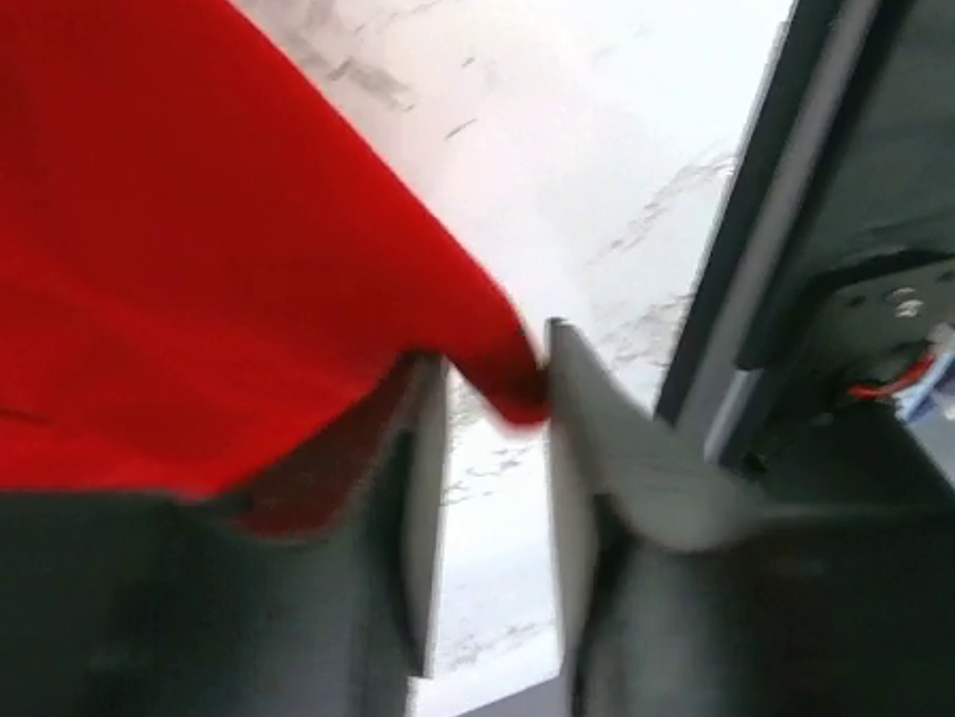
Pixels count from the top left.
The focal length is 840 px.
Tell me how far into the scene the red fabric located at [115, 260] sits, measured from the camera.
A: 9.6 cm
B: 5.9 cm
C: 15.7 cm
C
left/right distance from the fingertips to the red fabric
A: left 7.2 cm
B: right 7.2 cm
A
